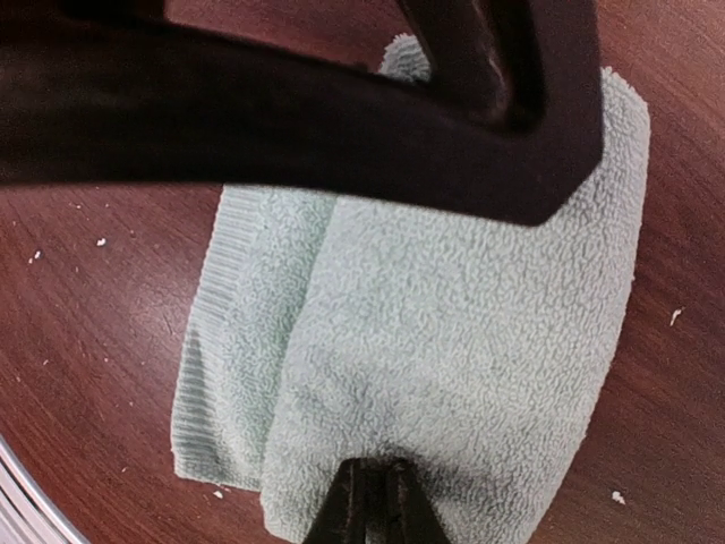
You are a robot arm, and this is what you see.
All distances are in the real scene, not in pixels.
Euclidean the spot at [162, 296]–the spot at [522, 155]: 13.0cm
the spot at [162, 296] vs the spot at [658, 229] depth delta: 2.2cm
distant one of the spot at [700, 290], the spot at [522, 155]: The spot at [700, 290]
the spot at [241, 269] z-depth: 10.3cm
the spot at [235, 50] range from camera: 2.2cm
